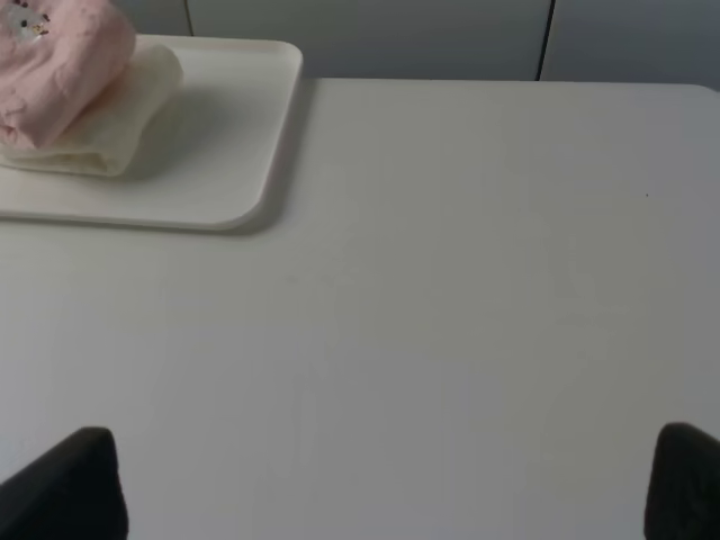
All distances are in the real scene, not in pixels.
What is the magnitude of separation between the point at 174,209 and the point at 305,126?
13.4 centimetres

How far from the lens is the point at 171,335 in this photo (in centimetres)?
43.9

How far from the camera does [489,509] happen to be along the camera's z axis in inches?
14.52

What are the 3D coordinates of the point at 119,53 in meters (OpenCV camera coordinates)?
(-0.181, -0.164, 0.516)

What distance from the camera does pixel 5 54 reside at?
496 millimetres

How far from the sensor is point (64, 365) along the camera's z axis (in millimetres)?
425

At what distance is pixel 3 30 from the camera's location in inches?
19.84

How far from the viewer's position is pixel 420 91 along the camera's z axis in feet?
1.988

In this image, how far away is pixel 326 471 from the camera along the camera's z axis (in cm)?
38.0

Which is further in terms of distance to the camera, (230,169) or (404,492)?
(230,169)

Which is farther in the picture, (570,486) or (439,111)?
(439,111)

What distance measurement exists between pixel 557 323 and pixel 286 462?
7.66 inches

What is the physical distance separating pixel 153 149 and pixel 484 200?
0.879ft

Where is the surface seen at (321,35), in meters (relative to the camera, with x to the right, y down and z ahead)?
(-0.041, -0.233, 0.675)

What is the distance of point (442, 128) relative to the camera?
573 millimetres

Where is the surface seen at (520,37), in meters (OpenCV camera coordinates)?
(0.149, -0.224, 0.655)

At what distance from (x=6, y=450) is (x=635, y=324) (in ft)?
1.272

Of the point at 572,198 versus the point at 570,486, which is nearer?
the point at 570,486

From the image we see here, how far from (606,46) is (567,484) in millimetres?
448

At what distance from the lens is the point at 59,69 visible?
48.4 cm

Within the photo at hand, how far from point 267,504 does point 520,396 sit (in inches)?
6.29
